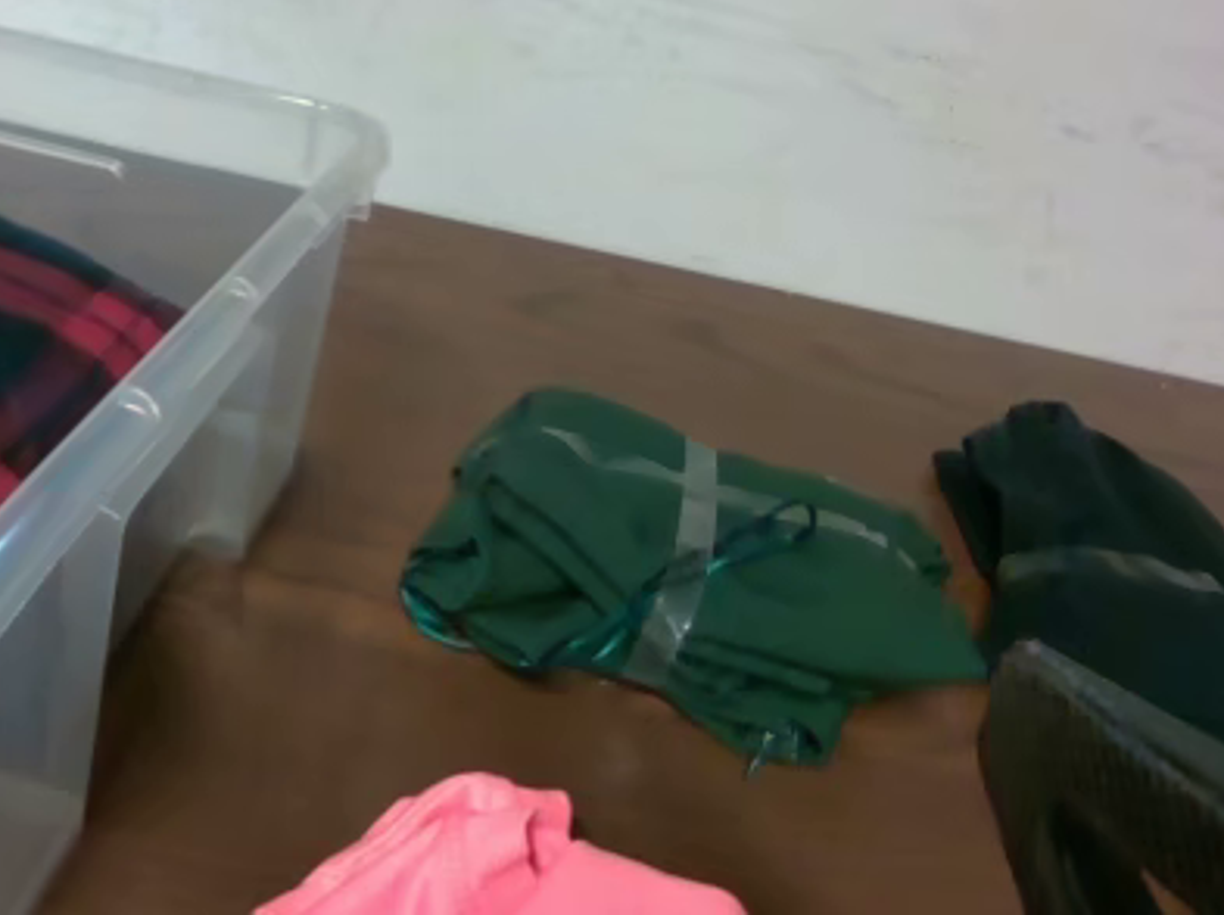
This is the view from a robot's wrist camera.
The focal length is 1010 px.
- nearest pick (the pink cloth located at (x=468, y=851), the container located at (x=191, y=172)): pink cloth
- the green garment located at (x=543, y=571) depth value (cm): 31.5
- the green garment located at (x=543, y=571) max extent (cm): 16.2
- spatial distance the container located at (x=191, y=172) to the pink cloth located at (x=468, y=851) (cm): 24.0
